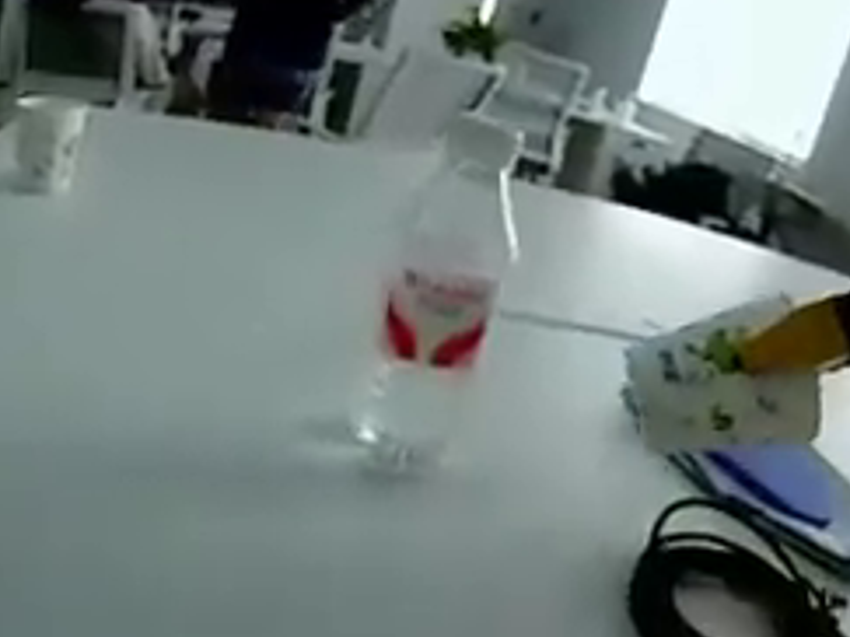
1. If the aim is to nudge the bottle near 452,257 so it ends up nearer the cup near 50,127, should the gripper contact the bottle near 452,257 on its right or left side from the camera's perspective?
right
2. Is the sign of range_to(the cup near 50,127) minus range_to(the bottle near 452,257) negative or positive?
positive
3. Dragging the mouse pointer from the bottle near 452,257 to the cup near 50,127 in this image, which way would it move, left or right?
left
